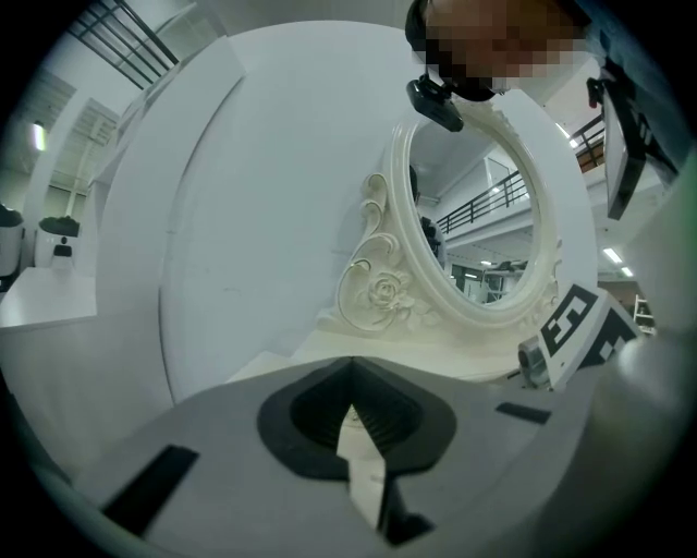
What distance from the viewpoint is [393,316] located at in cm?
29.6

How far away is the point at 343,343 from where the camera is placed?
0.27 metres

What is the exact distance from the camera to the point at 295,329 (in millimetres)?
350

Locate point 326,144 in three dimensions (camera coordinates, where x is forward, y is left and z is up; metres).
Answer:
(0.351, 0.060, 0.336)

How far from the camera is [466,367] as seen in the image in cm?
20.5

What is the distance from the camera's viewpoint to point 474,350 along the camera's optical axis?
11.13 inches

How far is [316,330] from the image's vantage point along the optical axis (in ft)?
0.99

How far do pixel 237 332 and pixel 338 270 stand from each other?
1.028 feet

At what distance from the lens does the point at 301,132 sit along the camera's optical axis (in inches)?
14.19

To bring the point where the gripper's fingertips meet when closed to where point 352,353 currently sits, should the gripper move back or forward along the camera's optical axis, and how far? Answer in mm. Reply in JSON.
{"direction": "forward", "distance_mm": 121}

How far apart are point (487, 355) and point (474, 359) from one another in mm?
51

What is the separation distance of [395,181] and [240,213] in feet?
1.28

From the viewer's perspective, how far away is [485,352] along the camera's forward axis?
0.27 m

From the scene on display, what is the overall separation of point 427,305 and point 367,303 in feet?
0.39

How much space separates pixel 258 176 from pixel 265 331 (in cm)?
40.9

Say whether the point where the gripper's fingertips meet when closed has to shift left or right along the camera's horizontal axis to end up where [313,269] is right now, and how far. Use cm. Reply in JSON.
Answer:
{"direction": "left", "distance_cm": 8.7}

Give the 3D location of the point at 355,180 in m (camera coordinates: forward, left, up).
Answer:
(0.333, -0.013, 0.211)

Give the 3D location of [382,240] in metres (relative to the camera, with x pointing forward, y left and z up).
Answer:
(0.293, -0.061, 0.065)

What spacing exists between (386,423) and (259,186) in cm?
50.2

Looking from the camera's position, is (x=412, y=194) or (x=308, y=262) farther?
(x=308, y=262)

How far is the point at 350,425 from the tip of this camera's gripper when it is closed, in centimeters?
16.4

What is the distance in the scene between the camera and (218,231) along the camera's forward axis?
1.239 feet

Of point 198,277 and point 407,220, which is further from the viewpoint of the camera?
point 198,277

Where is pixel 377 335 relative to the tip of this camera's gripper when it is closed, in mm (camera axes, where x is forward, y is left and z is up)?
(187, -45, -60)

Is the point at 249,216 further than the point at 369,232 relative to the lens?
Yes
